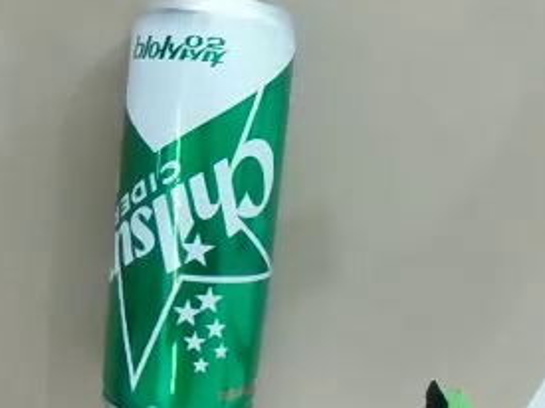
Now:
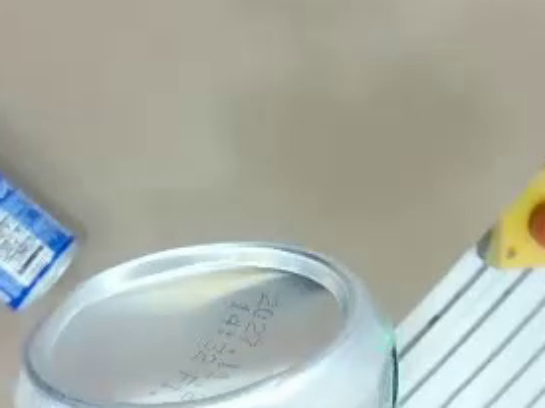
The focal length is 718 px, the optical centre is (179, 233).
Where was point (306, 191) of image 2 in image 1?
[349, 392]
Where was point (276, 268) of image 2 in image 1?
moved
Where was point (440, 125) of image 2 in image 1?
[497, 272]
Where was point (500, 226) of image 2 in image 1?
hidden
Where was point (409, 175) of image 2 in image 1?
[465, 341]
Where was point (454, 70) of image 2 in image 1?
[508, 199]
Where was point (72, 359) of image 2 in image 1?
moved
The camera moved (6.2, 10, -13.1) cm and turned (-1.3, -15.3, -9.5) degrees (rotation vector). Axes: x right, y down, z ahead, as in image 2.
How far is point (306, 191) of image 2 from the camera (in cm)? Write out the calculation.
Match in image 1: (349, 392)
Lens distortion: too large to triangulate
Depth by eye ≈ 39.3 cm
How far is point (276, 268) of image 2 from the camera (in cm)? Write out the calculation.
Match in image 1: it moved, so can't triangulate
Depth by eye ≈ 10.7 cm
